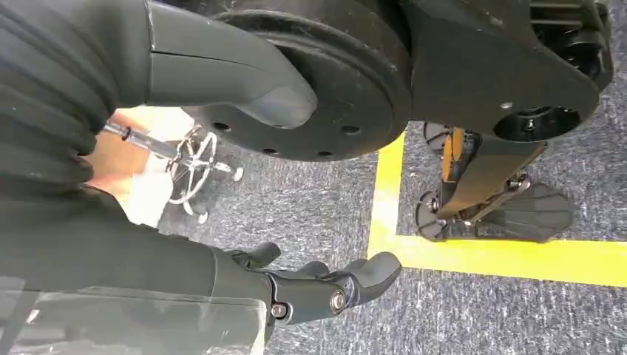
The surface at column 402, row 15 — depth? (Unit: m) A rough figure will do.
0.14 m
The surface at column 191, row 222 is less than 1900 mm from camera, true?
yes
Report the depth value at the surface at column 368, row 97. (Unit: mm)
129 mm
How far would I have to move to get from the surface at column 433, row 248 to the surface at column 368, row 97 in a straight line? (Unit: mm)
576 mm
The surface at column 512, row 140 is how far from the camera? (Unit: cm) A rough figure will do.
24 cm
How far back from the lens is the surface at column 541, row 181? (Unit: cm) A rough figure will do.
55 cm
